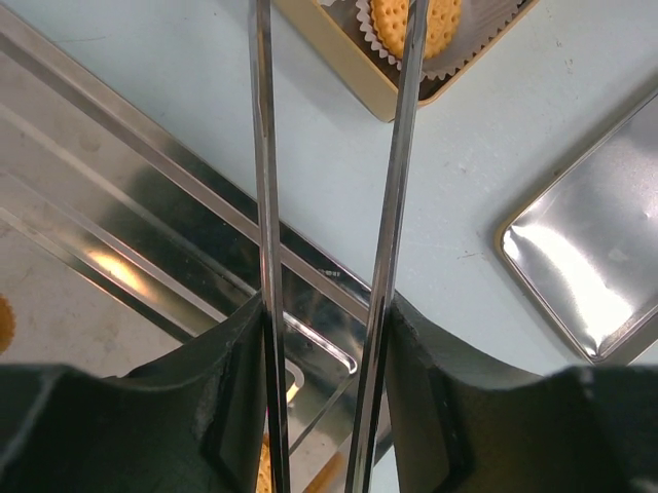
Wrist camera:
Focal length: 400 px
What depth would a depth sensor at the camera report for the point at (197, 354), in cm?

In camera coordinates, the point at (197, 354) has a depth of 8.6cm.

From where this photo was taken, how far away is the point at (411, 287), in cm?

The camera sees the point at (411, 287) at a depth of 23.5cm.

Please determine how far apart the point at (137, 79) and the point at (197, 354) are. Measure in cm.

The straight-line distance between the point at (137, 79) and the point at (197, 354) is 17.5cm.

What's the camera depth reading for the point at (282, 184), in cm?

The point at (282, 184) is at a depth of 21.8cm.

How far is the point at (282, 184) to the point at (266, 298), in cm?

The segment joining the point at (282, 184) and the point at (266, 298) has a length of 10.0cm.

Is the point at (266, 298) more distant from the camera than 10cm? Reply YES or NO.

YES

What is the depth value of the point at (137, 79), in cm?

The camera depth at the point at (137, 79) is 20.3cm.

